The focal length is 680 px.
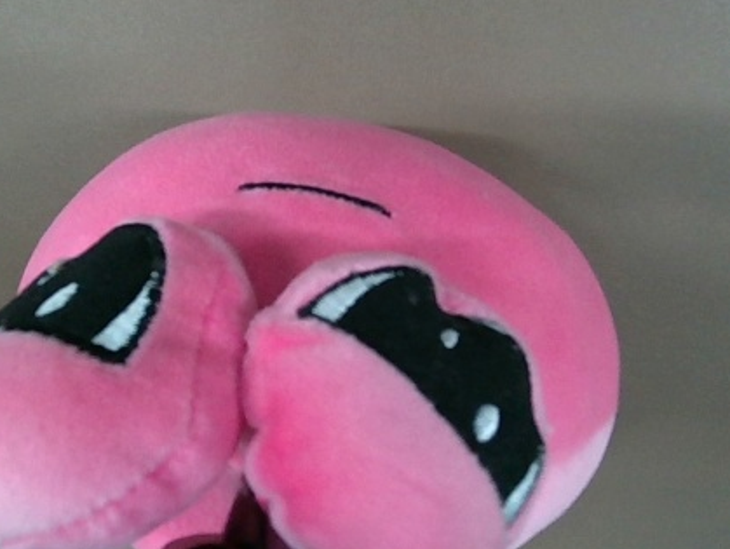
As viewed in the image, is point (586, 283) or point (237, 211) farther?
point (586, 283)

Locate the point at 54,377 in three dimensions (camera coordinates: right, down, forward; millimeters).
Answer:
(-48, 16, 102)

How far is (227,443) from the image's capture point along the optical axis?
110 millimetres

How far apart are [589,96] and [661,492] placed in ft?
0.584

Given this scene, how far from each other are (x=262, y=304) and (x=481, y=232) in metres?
0.060

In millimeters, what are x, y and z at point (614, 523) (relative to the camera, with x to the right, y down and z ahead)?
(113, 113, 309)

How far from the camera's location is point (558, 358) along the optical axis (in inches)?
6.92

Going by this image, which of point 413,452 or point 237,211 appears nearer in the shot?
point 413,452

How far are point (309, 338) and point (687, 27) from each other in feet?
0.653

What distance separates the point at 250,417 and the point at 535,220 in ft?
0.508

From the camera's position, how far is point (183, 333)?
0.112m

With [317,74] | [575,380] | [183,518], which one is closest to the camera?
[183,518]

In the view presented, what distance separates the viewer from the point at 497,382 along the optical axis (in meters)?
0.116

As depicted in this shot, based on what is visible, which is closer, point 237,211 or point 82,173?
point 237,211

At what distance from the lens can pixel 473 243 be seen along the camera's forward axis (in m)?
0.169

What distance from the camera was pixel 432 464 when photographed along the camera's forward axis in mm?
102

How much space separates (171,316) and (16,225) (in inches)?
7.57

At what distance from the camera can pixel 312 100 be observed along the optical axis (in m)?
0.248

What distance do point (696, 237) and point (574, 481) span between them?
121 millimetres

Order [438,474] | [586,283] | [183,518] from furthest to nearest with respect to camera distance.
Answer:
1. [586,283]
2. [183,518]
3. [438,474]

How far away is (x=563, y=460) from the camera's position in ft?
0.602

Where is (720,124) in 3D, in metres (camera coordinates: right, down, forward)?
(0.129, -0.054, 0.247)

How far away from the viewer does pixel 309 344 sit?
0.110 meters
